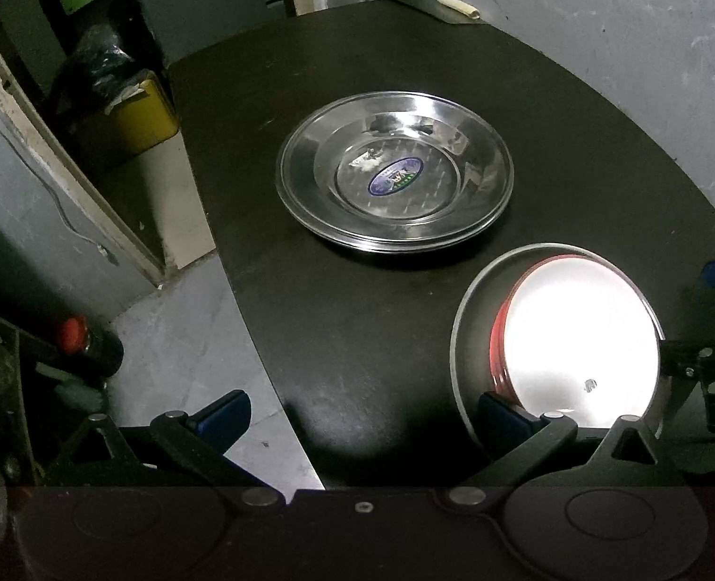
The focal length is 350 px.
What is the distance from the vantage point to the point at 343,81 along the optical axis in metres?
0.335

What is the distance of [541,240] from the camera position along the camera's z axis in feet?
0.750

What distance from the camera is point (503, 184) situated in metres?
0.215

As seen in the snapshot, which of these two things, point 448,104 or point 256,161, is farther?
point 256,161

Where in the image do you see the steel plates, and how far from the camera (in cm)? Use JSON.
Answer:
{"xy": [395, 172], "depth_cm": 25.2}

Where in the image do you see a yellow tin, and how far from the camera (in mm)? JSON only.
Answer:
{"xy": [145, 111], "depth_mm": 1296}

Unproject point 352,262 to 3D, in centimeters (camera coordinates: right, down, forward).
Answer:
(-0.3, -1.8, 23.0)

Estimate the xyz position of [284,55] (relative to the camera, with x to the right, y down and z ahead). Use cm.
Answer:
(-9.7, -31.0, 38.2)

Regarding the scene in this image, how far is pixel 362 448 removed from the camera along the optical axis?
0.177 m

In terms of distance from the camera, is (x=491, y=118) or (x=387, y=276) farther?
(x=491, y=118)

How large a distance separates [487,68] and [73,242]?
107.6cm

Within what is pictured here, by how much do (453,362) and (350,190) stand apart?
0.496 ft

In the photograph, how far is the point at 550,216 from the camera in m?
0.238

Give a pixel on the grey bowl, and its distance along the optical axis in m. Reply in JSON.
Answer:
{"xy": [466, 315], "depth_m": 0.150}

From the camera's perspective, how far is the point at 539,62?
0.360 m

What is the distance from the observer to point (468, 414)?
0.440 feet

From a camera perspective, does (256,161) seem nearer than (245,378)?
Yes

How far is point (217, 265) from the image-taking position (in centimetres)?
114.8

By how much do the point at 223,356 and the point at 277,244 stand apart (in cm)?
86.9

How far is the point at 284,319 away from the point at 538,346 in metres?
0.147
